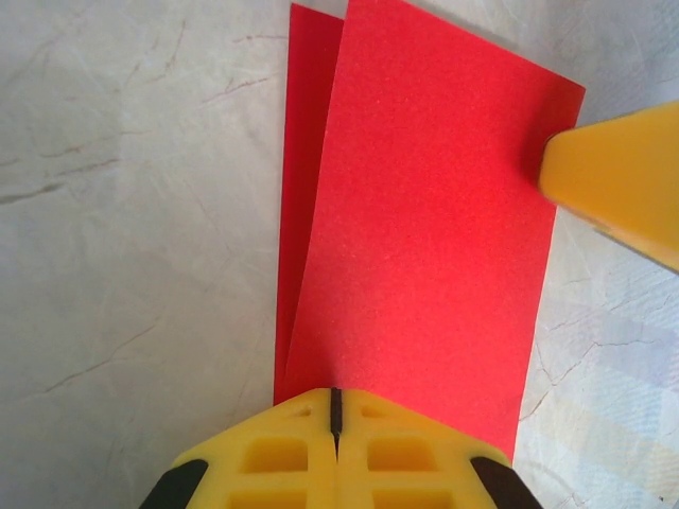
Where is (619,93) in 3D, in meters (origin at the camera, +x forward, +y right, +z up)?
(0.149, 0.103, 0.059)

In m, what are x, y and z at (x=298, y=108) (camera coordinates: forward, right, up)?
(0.075, -0.006, 0.027)

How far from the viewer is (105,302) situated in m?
0.06

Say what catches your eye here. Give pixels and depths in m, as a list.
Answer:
- paper [424, 212]: 0.098 m

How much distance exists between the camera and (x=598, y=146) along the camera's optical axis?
94 mm

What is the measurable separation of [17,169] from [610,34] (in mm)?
169

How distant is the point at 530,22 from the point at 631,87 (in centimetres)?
7.3

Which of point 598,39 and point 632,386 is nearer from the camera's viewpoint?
point 598,39

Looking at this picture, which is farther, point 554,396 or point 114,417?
point 554,396

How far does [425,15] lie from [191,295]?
0.242ft

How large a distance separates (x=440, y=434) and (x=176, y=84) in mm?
70

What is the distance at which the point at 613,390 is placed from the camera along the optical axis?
0.21 m

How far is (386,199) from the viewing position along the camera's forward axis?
90 mm

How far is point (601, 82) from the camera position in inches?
5.50

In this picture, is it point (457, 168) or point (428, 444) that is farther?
point (457, 168)

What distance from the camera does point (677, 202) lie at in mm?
82

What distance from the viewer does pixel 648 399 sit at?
0.26 metres

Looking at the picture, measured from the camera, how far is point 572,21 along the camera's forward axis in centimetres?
12.2
